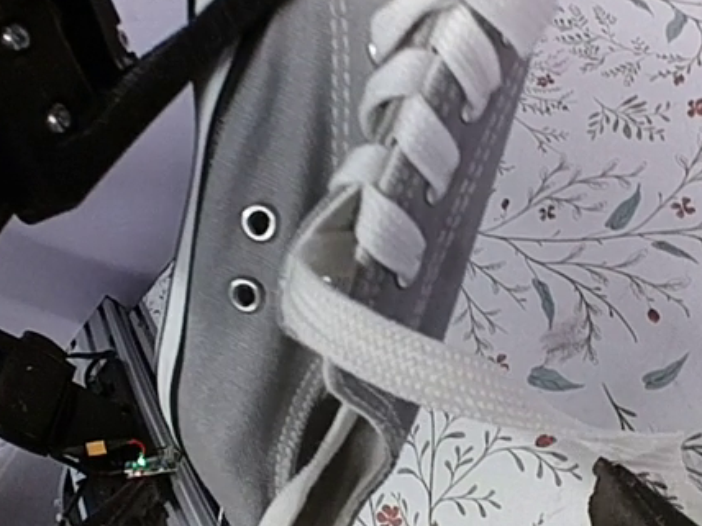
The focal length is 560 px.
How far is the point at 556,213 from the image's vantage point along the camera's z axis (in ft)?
1.083

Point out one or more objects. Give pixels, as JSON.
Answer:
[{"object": "loose white lace", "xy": [499, 380]}]

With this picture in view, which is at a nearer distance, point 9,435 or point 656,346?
point 656,346

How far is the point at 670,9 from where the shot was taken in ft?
1.163

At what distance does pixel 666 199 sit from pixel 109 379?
50.5cm

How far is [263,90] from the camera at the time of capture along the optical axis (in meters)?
0.114

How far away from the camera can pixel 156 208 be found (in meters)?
0.621

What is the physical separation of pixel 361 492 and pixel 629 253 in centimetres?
22.6

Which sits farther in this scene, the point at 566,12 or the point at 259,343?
the point at 566,12

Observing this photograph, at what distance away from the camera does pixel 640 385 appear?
24.6 centimetres

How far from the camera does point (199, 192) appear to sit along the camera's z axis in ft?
0.414

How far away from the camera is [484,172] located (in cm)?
10.8

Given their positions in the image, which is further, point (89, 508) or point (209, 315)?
point (89, 508)

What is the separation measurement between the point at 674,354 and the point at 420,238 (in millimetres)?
216

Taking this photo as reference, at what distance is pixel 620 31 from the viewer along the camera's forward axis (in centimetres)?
37.4

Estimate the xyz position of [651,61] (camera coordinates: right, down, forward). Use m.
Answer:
(0.216, -0.142, 0.341)

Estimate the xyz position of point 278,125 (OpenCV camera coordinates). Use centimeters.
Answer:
(-1.6, -2.9, 11.6)

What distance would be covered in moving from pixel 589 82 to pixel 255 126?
0.334m
